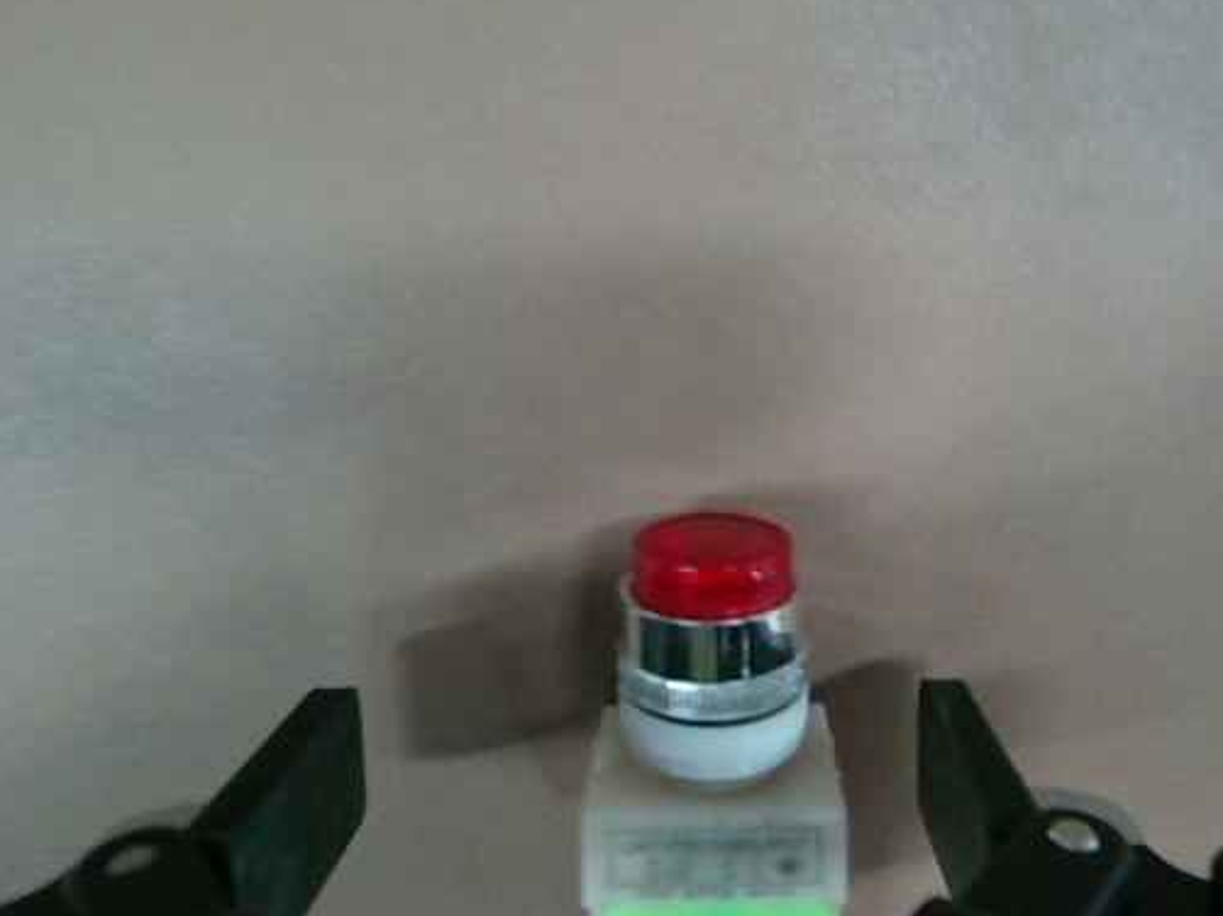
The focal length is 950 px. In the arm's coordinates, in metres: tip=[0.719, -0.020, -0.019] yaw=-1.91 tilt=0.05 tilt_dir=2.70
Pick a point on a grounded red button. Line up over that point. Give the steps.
Grounded red button: at (709, 716)
Where the gripper would land: (646, 706)
Gap right in the image ≈ 0.011 m
Gap up in the image ≈ 0.016 m
Image right, in the arm's axes = (cos(yaw), sin(yaw)) = (cos(-1.91), sin(-1.91)) = (-0.333, -0.943)
Image up, in the arm's axes = (-sin(yaw), cos(yaw)) = (0.943, -0.333)
Move = gap right × image right + gap up × image up = 0.011 × (-0.333, -0.943) + 0.016 × (0.943, -0.333) = (0.011, -0.016) m
New position = tip + move = (0.719, -0.020) + (0.011, -0.016) = (0.730, -0.036) m
Length of the move = √(0.011² + (-0.016)²) = 0.019 m
Lined up before moving (within 0.02 m)? 0.019 < 0.02, so yes
